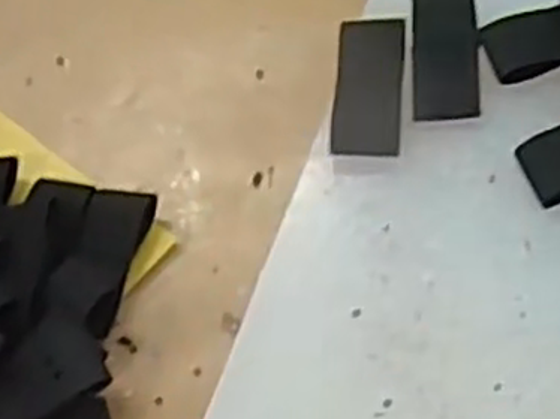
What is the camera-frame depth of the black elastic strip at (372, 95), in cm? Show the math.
Opposite edges: (372, 19), (364, 156)
Actual size parallel to the image plane ≈ 5.1 cm
Size in pixels = √((372 - 364)² + (156 - 19)²) = 137 px
Focal length ≈ 1000 px
Distance = focal length × actual size / size in pixels = 1000 × 5.1 / 137 = 37.2 cm
